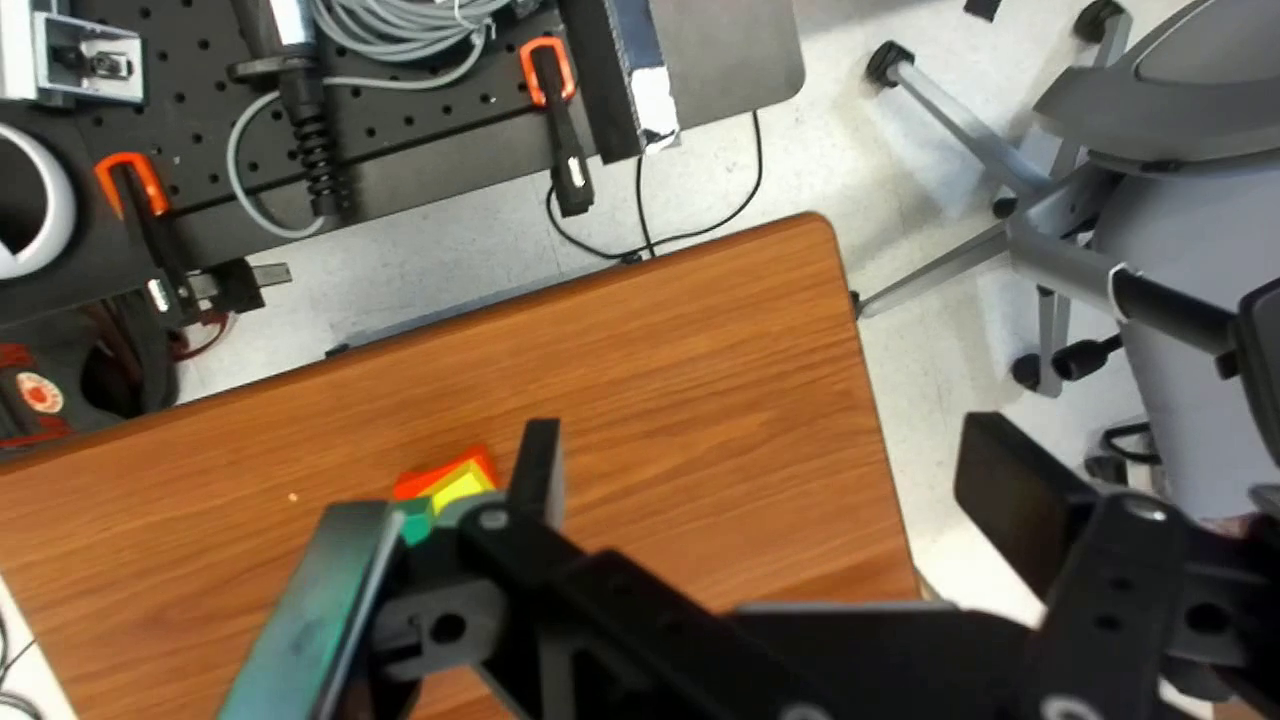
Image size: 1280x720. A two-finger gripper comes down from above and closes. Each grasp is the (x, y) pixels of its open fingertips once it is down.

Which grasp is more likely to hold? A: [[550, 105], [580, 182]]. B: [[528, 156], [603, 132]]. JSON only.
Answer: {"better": "B", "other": "too_narrow"}

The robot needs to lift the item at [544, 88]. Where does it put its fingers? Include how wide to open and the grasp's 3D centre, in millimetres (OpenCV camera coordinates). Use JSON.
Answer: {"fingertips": [[533, 131], [588, 117]], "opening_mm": 36, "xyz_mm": [-52, -152, 468]}

